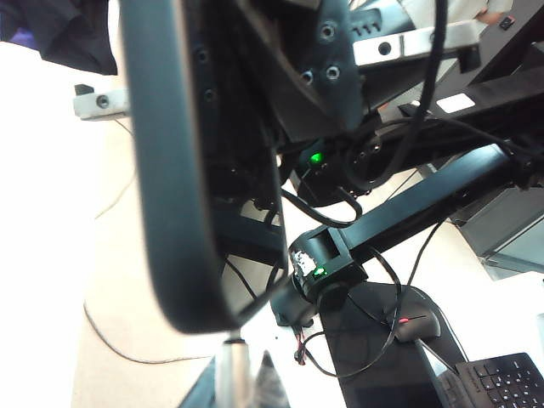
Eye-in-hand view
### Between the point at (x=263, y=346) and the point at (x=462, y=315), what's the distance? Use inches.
Roughly 16.3 in.

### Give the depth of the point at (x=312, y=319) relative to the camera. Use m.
Roughly 0.519 m.

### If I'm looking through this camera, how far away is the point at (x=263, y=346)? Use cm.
Roughly 46.3 cm.

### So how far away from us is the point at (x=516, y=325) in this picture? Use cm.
Roughly 66.8 cm.

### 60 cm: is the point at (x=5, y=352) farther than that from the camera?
No.

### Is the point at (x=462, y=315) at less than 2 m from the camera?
Yes.

